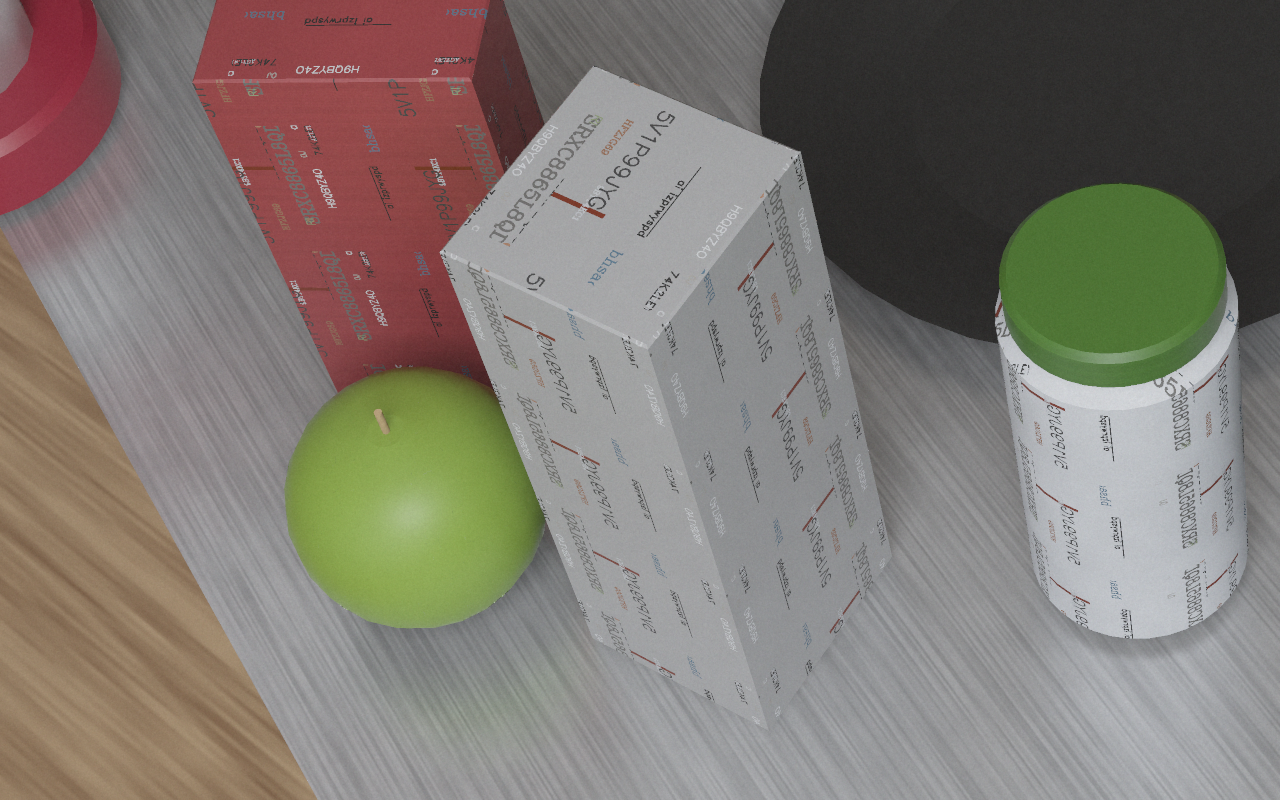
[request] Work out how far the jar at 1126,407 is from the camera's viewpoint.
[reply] 816 mm
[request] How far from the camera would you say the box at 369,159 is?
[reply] 903 mm
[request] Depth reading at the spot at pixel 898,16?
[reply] 1070 mm
